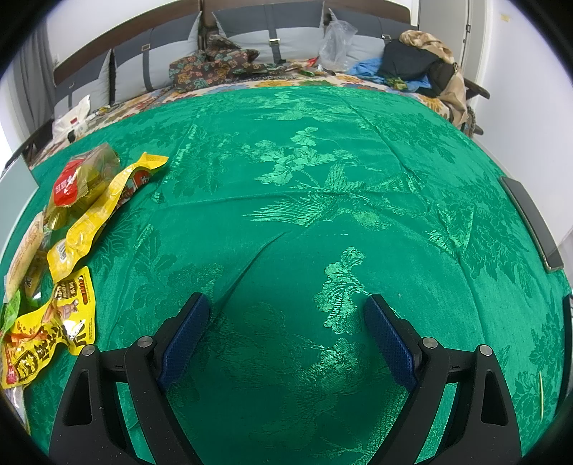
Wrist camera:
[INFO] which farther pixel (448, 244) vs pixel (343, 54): pixel (343, 54)
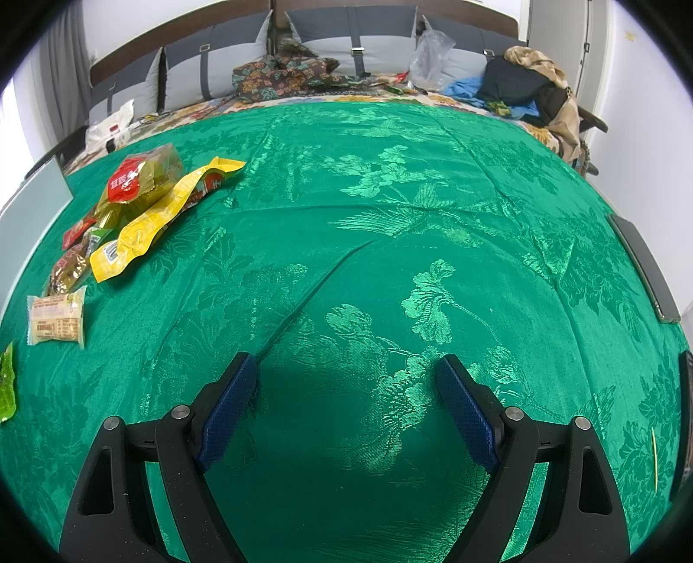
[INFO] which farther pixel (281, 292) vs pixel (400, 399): pixel (281, 292)
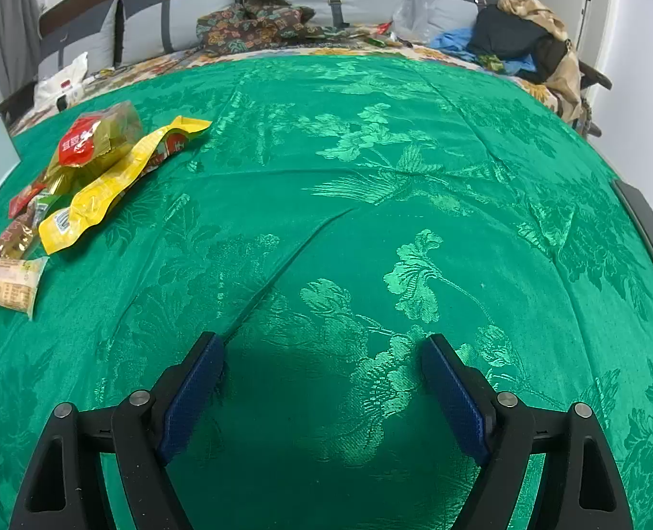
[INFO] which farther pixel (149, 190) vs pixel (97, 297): pixel (149, 190)
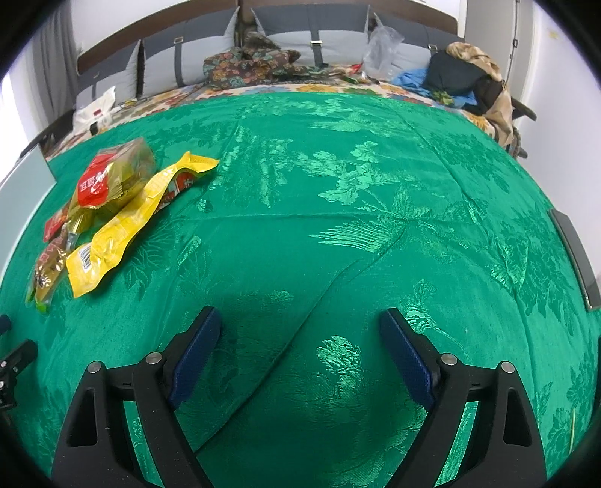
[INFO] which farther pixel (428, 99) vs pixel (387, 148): pixel (428, 99)
